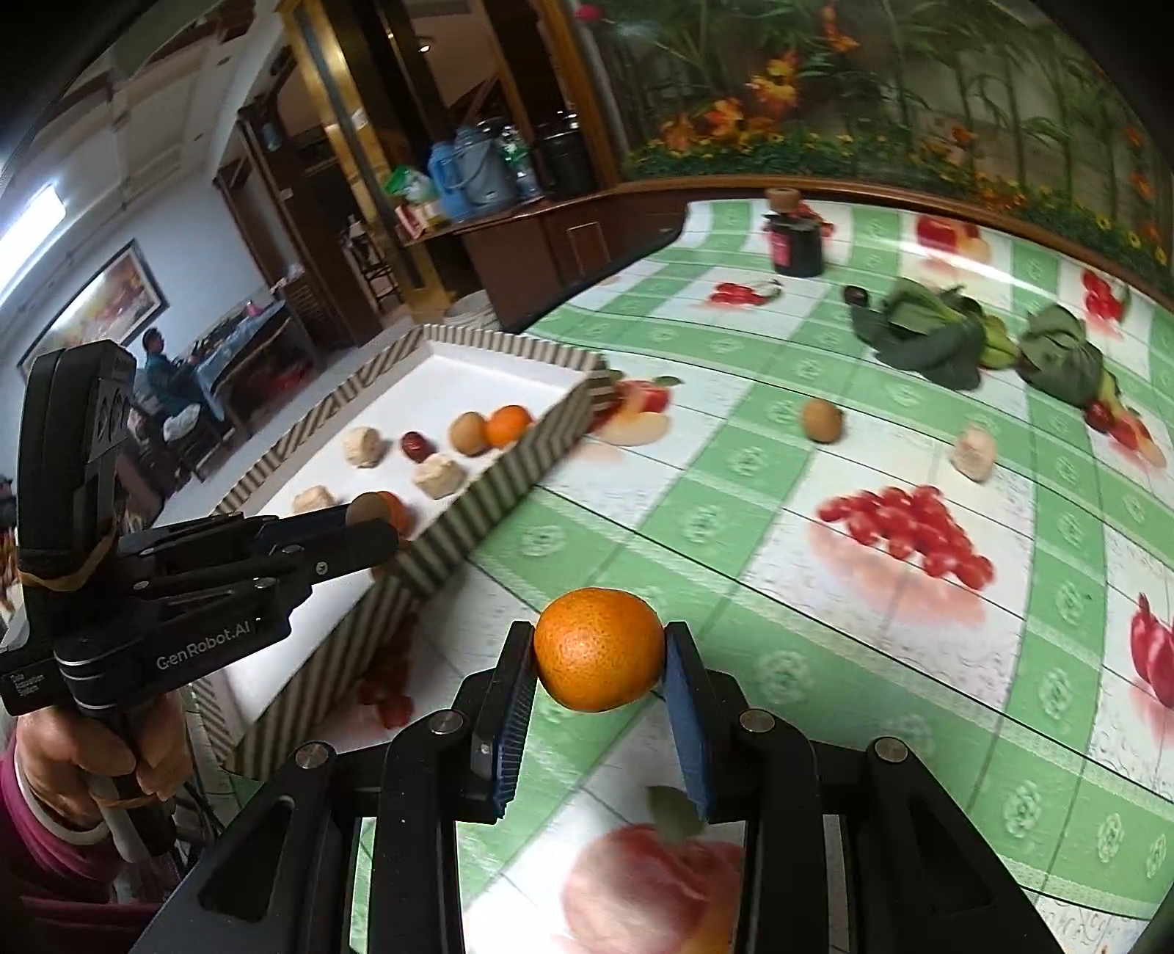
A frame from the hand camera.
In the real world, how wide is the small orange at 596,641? I'd put it at 0.033 m.
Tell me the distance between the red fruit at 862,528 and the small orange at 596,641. Just about 0.153 m.
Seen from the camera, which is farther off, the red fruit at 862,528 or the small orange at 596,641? the red fruit
